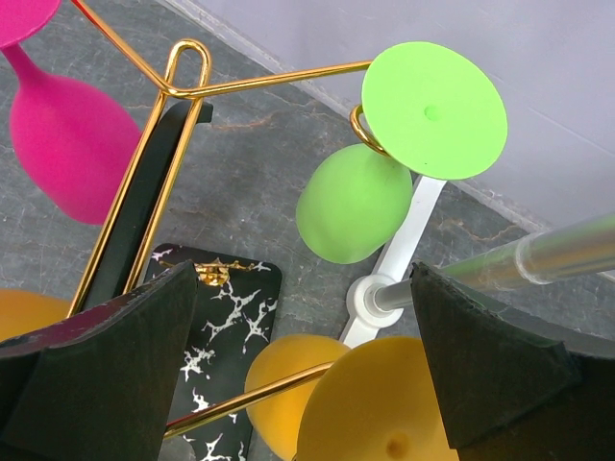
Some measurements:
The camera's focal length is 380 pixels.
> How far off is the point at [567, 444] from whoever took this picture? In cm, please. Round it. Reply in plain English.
The camera sees the point at [567, 444] at a depth of 7 centimeters.
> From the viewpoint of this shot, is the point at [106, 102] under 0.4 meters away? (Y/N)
Y
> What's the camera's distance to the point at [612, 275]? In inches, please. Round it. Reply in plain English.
The point at [612, 275] has a depth from the camera of 18 inches.
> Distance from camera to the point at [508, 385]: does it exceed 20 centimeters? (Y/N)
N
